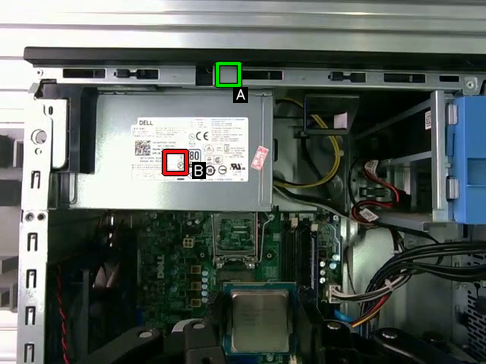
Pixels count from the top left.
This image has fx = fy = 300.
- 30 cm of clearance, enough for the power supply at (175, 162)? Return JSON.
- {"answer": true}
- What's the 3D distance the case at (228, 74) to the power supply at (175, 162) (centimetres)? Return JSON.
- {"answer_cm": 6.6}
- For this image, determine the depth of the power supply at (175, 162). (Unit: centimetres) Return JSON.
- {"answer_cm": 19.7}
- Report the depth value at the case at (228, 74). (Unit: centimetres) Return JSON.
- {"answer_cm": 18.9}
